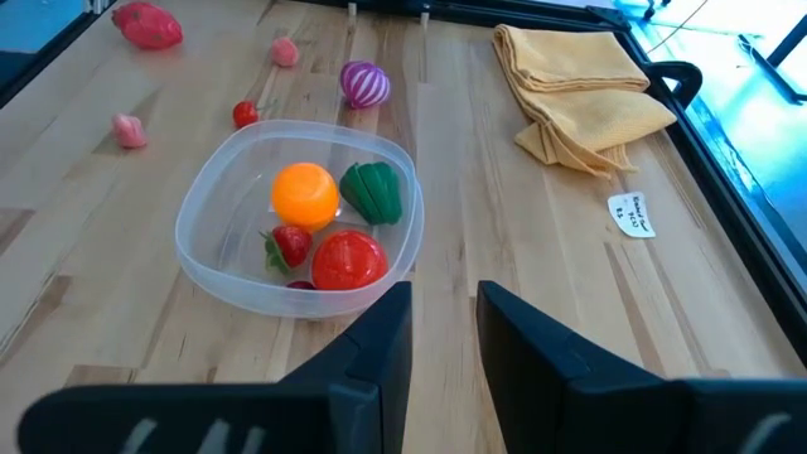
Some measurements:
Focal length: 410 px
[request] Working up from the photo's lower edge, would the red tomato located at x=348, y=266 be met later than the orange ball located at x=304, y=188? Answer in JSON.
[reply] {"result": "no"}
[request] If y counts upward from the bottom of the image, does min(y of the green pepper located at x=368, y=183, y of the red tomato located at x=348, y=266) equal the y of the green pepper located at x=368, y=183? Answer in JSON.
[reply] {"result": "no"}
